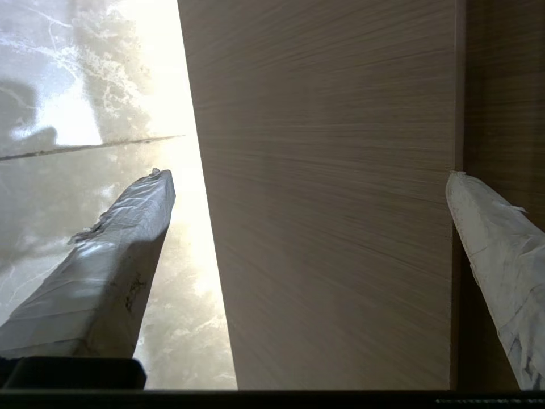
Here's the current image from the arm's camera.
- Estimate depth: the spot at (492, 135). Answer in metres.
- About 0.119 metres.
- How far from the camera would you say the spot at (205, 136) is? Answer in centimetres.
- About 32.9 centimetres.
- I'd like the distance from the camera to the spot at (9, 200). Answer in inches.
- About 18.2 inches.
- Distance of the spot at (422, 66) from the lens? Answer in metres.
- About 0.129 metres.
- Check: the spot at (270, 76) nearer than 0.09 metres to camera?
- No.
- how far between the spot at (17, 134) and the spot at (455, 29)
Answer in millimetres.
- About 504 millimetres.
